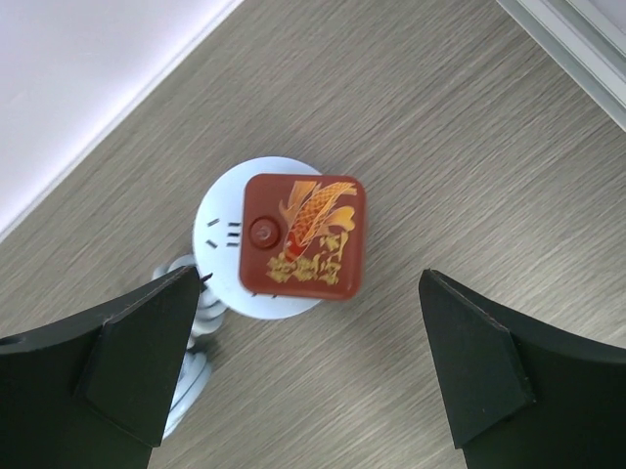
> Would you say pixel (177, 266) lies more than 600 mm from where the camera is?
nope
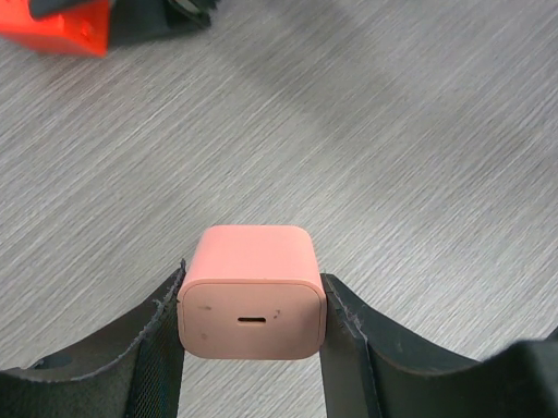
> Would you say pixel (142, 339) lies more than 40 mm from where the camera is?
yep
